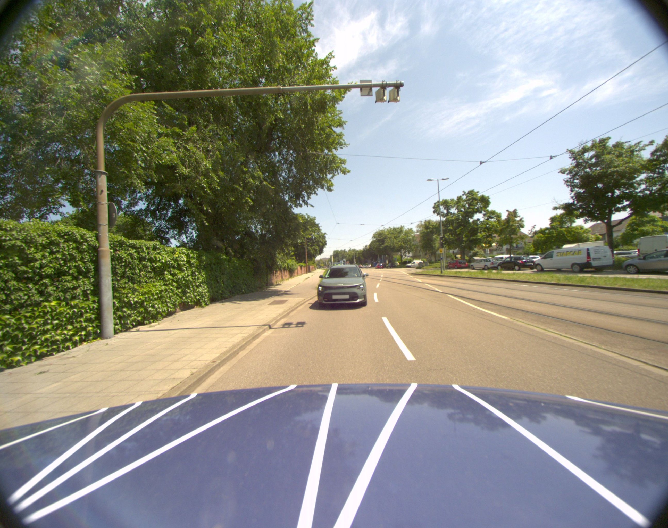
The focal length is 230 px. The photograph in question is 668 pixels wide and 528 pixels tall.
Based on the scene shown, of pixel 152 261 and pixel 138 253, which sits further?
pixel 152 261

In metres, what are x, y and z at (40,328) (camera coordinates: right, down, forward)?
(-5.24, 1.09, 4.17)

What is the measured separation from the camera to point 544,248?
1904 inches

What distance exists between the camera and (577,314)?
253 inches

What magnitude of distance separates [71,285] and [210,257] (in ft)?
19.1

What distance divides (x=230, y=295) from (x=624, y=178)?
96.7ft

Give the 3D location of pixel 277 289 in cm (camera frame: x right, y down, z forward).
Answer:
(-425, 169, 1730)

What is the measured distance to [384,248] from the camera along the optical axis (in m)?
77.7

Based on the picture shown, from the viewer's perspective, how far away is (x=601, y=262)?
17.0 meters

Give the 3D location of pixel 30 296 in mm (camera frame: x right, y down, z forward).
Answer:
(-5262, 519, 4053)

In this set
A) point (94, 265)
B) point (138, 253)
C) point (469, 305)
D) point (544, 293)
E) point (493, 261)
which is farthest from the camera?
point (493, 261)

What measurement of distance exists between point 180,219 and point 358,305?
15.5 m

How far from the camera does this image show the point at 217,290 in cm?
1061

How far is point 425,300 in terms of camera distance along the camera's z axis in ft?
32.8

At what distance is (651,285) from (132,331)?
17440 millimetres

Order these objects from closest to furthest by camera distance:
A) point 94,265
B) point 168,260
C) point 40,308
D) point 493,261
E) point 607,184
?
1. point 40,308
2. point 94,265
3. point 168,260
4. point 607,184
5. point 493,261

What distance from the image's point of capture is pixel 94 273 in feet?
16.7

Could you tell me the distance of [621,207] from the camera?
18008 millimetres

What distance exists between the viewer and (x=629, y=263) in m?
15.0

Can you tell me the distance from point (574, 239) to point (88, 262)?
6646cm

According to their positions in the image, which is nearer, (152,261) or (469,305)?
(152,261)

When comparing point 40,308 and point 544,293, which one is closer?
point 40,308

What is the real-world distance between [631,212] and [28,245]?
3008 cm
